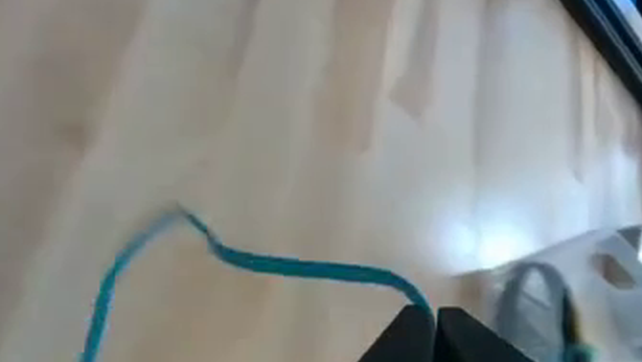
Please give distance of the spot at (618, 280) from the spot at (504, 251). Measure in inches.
The spot at (618, 280) and the spot at (504, 251) sit about 6.7 inches from each other.
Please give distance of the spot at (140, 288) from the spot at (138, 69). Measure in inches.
The spot at (140, 288) and the spot at (138, 69) sit about 3.5 inches from each other.
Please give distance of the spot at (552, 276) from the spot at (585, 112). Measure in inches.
The spot at (552, 276) and the spot at (585, 112) sit about 9.5 inches from each other.
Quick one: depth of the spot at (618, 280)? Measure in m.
Along the camera's viewing axis, the spot at (618, 280) is 0.515 metres out.
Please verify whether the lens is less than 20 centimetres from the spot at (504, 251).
No
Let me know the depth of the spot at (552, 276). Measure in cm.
In camera coordinates, the spot at (552, 276) has a depth of 41.9 centimetres.
